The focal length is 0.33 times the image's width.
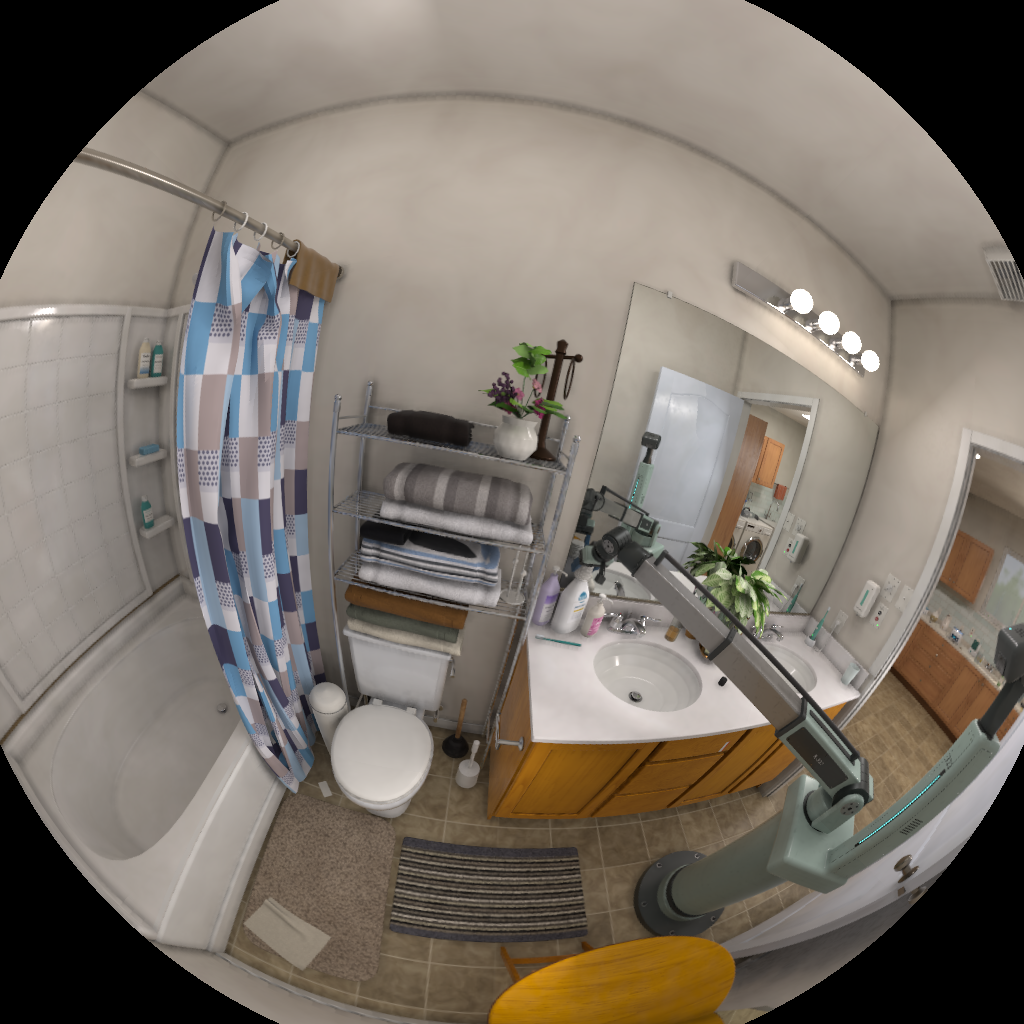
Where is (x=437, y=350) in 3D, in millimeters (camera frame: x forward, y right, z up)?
(933, -226, 490)

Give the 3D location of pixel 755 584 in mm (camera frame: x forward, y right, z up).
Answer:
(1068, 953, -284)

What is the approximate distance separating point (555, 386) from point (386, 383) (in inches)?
20.61

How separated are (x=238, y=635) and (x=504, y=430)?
0.887 metres

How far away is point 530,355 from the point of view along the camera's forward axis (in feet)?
2.492

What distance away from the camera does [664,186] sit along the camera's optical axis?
704 millimetres

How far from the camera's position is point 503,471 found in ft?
3.482

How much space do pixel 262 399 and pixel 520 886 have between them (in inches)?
72.94

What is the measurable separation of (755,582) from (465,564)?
1.087m

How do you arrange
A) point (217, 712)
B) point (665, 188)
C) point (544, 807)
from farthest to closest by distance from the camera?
point (217, 712) → point (544, 807) → point (665, 188)

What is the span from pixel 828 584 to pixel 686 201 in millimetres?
1915

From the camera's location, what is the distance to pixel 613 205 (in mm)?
752

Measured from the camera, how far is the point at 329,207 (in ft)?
2.381

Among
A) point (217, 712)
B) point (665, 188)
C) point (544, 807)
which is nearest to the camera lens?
point (665, 188)

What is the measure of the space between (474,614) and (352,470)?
0.689m

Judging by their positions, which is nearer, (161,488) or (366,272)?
(366,272)

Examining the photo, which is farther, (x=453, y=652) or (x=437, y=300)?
(x=453, y=652)

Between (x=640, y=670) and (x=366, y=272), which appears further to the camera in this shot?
(x=640, y=670)

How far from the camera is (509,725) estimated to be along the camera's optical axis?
1106mm

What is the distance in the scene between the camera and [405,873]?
71.1cm

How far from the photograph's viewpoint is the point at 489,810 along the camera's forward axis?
41.17 inches

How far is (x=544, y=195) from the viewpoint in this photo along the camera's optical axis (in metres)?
0.747

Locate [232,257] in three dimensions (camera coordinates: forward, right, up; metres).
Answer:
(0.346, -0.522, 0.476)
